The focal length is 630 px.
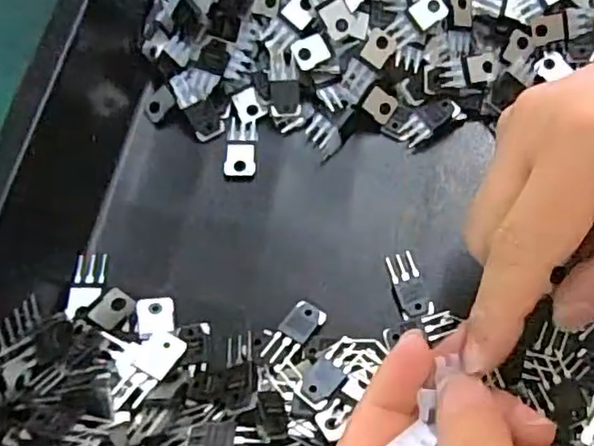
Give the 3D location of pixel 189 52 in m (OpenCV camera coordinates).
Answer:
(-0.057, -0.093, 0.356)

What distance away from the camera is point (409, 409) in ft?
0.680

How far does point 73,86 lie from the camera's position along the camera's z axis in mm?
361

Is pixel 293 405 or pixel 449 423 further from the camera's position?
pixel 293 405

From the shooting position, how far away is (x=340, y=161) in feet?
1.129

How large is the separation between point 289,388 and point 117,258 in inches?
4.30

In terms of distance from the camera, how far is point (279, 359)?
0.982ft

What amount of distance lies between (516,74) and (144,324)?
229 mm

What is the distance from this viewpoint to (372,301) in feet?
1.025

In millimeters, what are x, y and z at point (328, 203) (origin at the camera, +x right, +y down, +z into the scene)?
(18, -11, 337)

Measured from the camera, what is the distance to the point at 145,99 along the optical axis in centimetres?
36.3

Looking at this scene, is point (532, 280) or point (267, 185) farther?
point (267, 185)

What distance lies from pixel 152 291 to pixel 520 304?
0.639 ft

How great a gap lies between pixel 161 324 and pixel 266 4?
170mm

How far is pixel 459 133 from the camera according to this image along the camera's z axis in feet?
1.123

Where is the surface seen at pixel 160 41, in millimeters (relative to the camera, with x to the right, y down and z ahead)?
(-73, -100, 361)

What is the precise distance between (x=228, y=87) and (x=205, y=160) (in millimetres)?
43

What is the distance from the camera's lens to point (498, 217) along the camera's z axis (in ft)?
0.672

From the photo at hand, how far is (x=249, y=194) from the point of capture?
1.127 feet

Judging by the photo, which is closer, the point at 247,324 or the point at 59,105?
the point at 247,324

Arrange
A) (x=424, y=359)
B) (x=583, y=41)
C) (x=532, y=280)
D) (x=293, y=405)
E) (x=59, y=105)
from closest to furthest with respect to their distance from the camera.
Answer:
(x=532, y=280), (x=424, y=359), (x=293, y=405), (x=583, y=41), (x=59, y=105)

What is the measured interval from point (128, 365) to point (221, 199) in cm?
9.3

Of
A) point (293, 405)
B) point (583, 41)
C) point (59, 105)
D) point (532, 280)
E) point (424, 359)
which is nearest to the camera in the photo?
point (532, 280)
